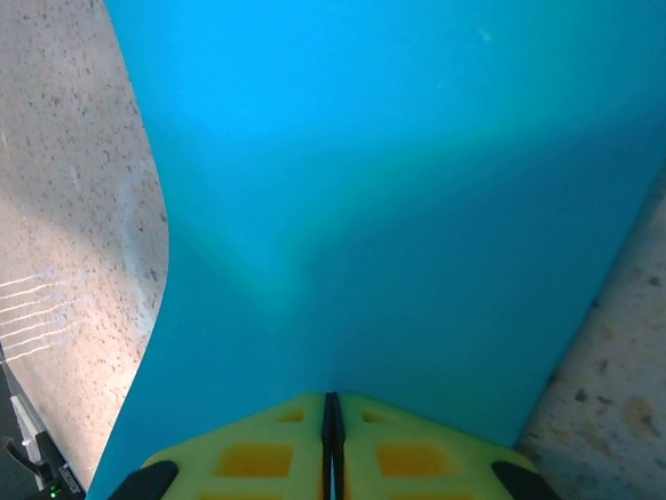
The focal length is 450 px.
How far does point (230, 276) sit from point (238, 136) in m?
0.04

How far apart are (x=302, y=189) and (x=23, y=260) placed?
12.55 inches

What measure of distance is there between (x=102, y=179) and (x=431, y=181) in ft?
0.47

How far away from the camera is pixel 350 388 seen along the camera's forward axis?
9.1 centimetres

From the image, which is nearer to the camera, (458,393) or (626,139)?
(626,139)

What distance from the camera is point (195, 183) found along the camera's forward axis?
11.5 centimetres

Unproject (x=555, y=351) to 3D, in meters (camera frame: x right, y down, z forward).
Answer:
(0.030, 0.014, 0.061)

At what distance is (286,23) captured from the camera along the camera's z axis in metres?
0.08

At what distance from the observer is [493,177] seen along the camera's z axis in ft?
0.20

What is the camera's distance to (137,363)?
0.628 ft

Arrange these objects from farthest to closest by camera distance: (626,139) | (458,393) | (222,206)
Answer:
(222,206) > (458,393) > (626,139)

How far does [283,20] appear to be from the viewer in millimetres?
79

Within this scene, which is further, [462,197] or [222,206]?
[222,206]

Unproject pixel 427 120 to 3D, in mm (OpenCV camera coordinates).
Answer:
(14, -19, 66)

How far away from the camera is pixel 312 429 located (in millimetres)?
71

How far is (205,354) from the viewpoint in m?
0.13

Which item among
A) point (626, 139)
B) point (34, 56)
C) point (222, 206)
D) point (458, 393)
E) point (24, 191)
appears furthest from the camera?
point (24, 191)

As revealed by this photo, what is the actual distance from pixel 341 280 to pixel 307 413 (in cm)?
2.5

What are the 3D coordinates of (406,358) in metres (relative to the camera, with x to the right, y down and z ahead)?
(0.013, 0.019, 0.079)

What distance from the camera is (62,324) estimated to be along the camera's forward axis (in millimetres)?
278

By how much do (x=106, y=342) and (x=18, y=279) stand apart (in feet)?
0.66

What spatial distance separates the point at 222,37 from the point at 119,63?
5.8cm

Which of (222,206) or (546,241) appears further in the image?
(222,206)
